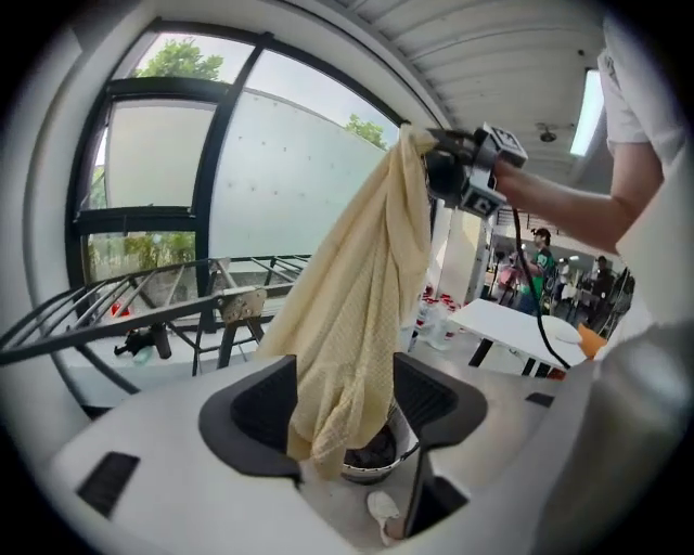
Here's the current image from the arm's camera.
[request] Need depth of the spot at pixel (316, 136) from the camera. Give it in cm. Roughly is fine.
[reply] 99 cm
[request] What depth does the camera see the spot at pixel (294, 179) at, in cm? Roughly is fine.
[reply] 101 cm
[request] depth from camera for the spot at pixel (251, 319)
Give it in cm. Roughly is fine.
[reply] 24 cm
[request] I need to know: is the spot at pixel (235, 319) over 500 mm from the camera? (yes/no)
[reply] No
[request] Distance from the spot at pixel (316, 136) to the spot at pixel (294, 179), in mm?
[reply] 406 mm
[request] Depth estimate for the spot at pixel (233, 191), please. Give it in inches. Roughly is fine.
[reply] 32 in
